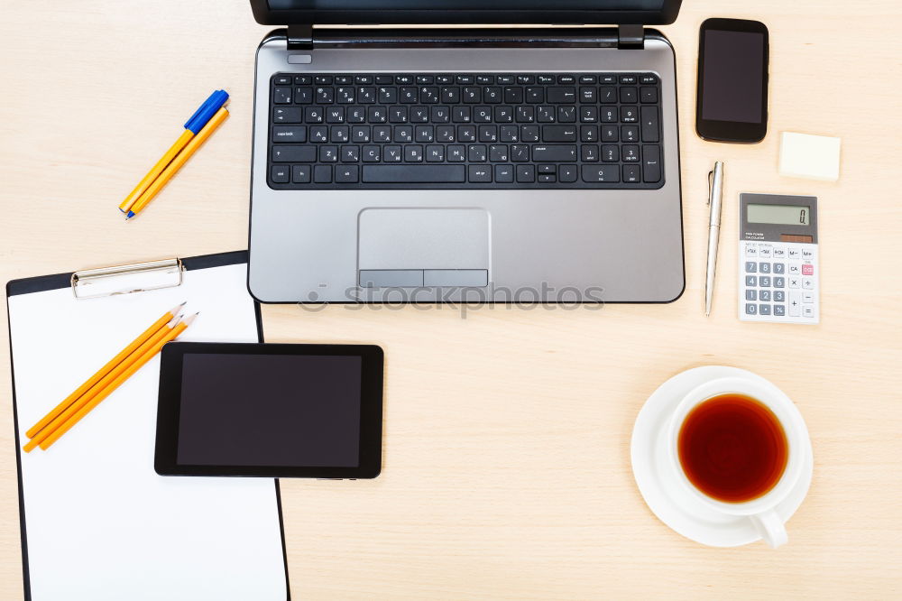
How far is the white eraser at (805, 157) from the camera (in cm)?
67.1
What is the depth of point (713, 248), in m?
0.657
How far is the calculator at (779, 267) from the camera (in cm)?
65.2
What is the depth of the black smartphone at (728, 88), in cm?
68.3
